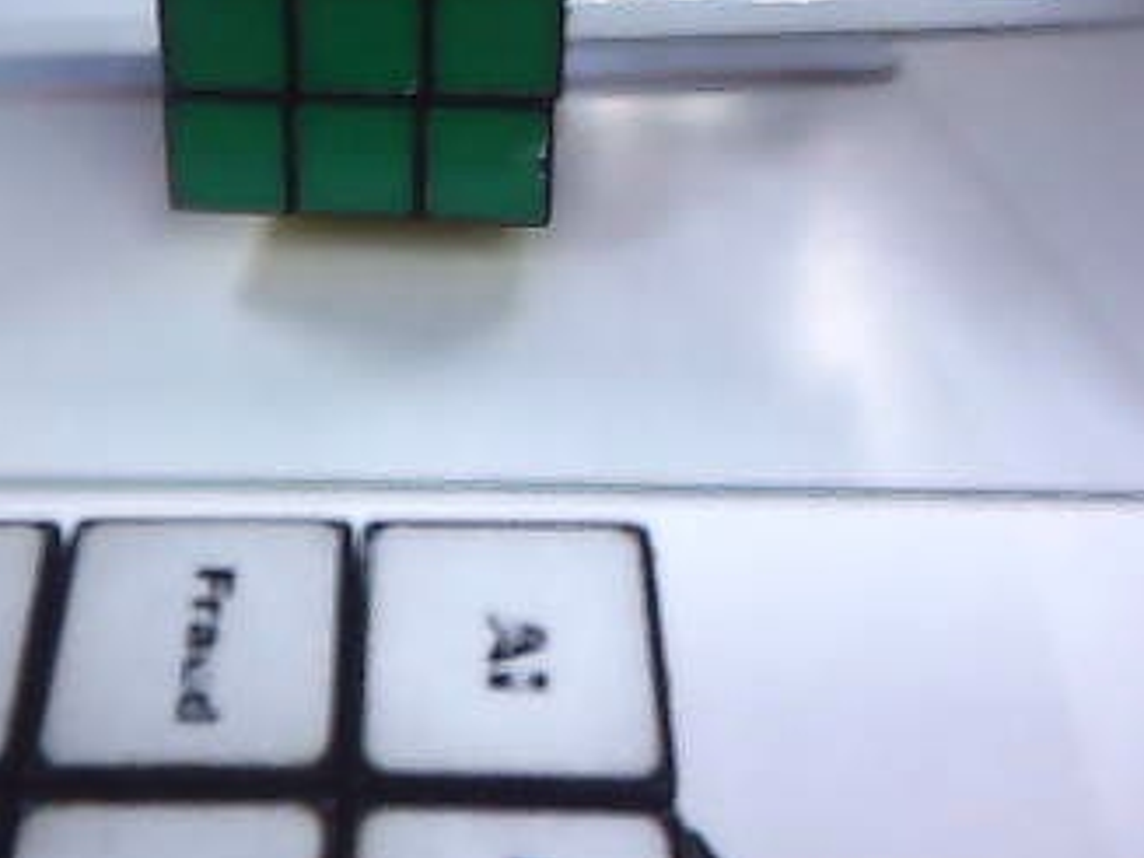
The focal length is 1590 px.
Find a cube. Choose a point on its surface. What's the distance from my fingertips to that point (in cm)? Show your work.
Where the fingertips would meet: at (203, 853), depth: about 9.6 cm
Cube: at (351, 148), depth: about 20.8 cm
Forward = object depth - fingertip depth = 20.8 - 9.6 = 11.2 cm
Right of the fingertips: about 0.9 cm
Down from the fingertips: about -4.8 cm
Total distance = sqrt(forward^2 + right^2 + down^2) = sqrt(11.2^2 + 0.9^2 + (-4.8)^2) = 12.2 cm
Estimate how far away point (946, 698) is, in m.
0.166
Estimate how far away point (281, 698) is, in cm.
9.4
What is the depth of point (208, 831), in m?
0.087
